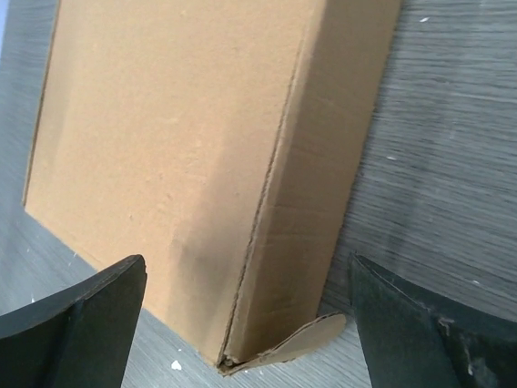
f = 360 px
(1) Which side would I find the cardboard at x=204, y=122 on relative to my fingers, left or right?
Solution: Going by the photo, left.
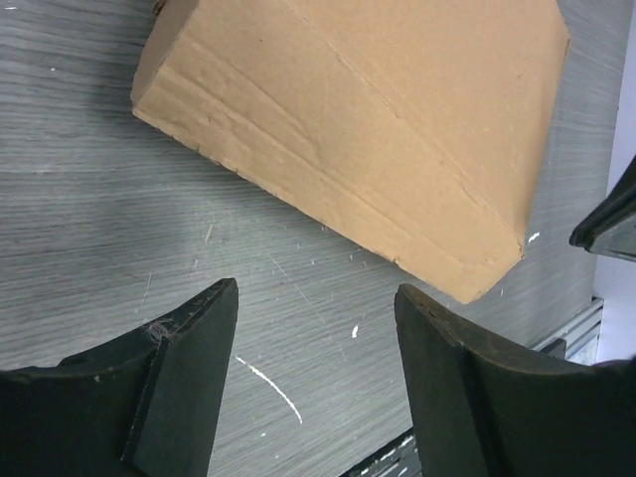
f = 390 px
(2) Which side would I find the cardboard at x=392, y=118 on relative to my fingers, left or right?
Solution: Going by the photo, right.
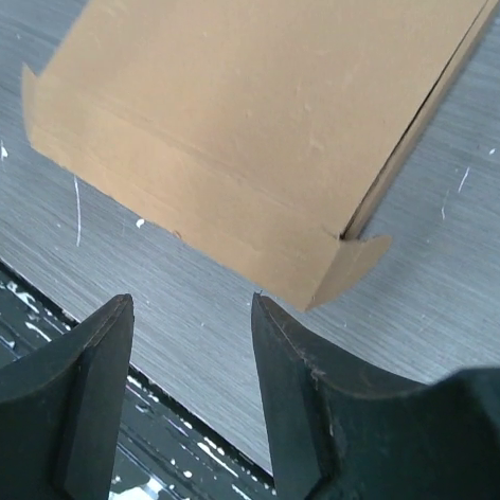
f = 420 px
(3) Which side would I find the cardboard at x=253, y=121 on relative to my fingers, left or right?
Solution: Going by the photo, right.
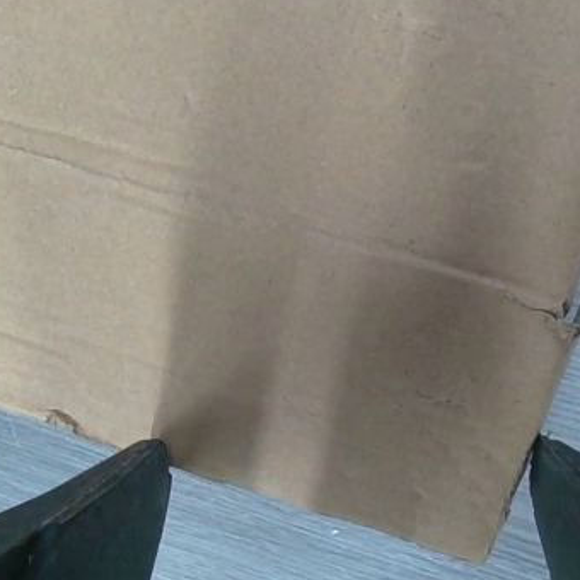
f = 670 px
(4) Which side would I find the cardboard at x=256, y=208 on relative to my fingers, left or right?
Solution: Going by the photo, left.
